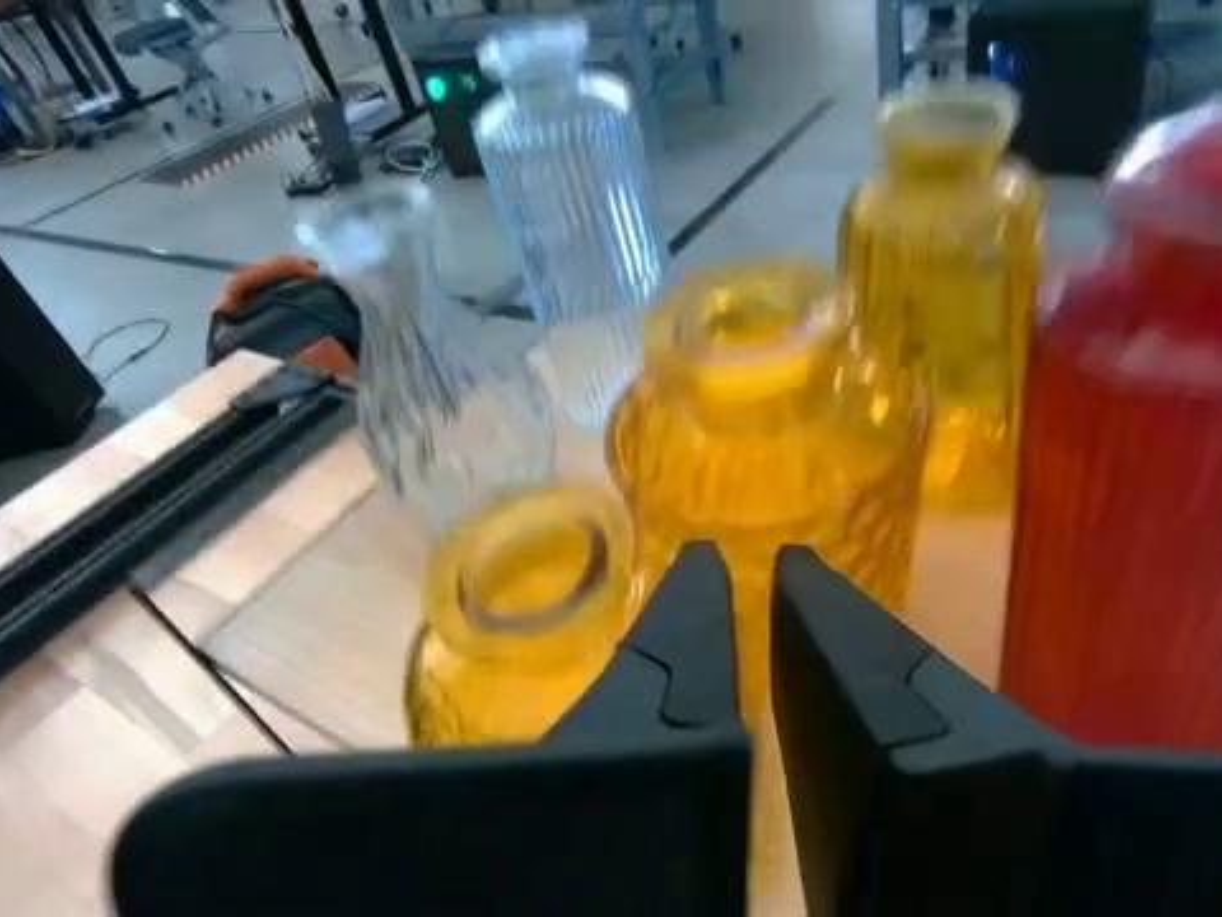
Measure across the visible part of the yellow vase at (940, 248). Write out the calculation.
Real span ≈ 11.6 cm
Endpoints: (940, 87), (940, 508)
Span in the image = 508 − 87 = 421 px
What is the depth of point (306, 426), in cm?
61.6
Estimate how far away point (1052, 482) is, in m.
0.135
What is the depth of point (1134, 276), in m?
0.118
